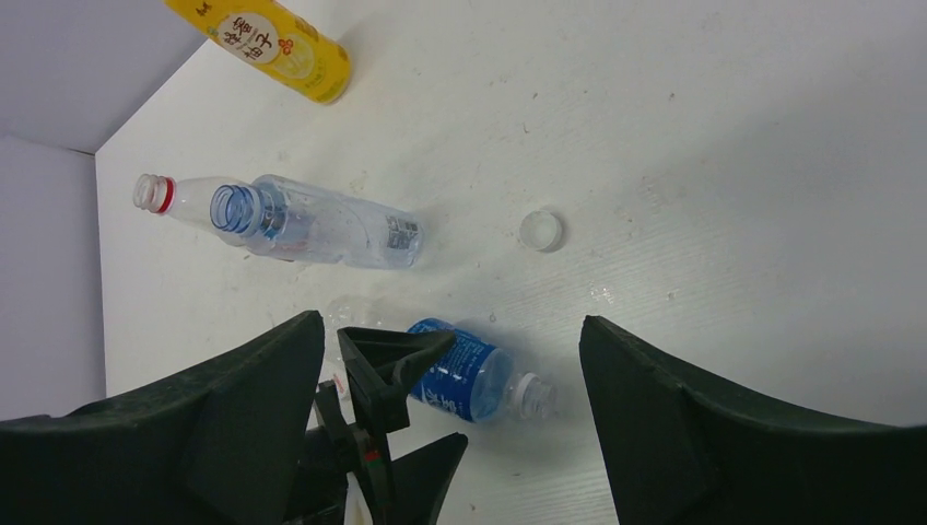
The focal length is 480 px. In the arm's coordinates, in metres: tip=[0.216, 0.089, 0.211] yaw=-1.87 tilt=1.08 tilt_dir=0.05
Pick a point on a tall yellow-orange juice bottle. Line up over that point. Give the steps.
Tall yellow-orange juice bottle: pixel (265, 35)
Going straight down, the gripper lands at: (620, 314)
Error right in the picture ~ -0.279 m
Error up in the picture ~ 0.249 m
Picture right, in the arm's axes = (cos(yaw), sin(yaw)) = (cos(-1.87), sin(-1.87)) = (-0.295, -0.956)
Picture up, in the arm's axes = (-sin(yaw), cos(yaw)) = (0.956, -0.295)
Move = error right * picture right + error up * picture up = -0.279 * (-0.295, -0.956) + 0.249 * (0.956, -0.295) = (0.320, 0.193) m
Target = tip + move = (0.216, 0.089) + (0.320, 0.193) = (0.536, 0.282) m
Length of the move = sqrt(0.320**2 + 0.193**2) = 0.374 m
Lined up to begin with (within 0.02 m)? 0.374 >= 0.02, so no
